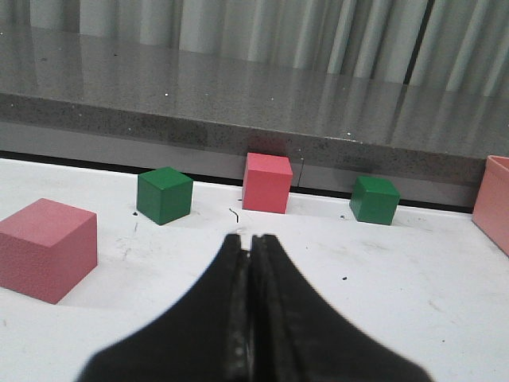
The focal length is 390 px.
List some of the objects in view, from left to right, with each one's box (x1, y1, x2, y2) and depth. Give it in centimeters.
- pink block: [0, 199, 97, 304], 30.7 cm
- green block: [137, 167, 193, 225], 44.7 cm
- pink block: [243, 153, 293, 213], 50.4 cm
- green block: [350, 176, 400, 225], 52.7 cm

